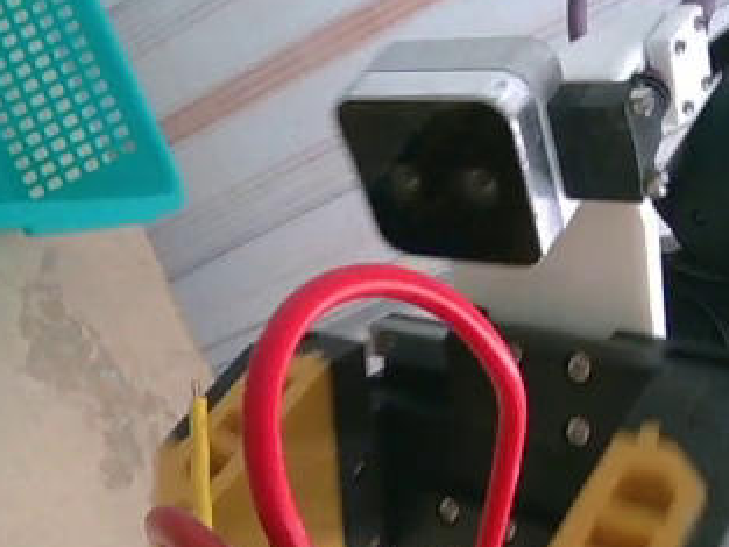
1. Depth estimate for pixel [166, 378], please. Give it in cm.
Pixel [166, 378] sits about 69.6 cm away.
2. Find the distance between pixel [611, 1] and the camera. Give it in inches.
Pixel [611, 1] sits about 29.8 in away.
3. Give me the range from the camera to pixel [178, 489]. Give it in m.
0.186 m.
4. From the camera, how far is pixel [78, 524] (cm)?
About 51.6 cm from the camera.
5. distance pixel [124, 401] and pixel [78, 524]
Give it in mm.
Best guess: 122 mm.
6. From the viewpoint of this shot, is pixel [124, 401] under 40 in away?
Yes
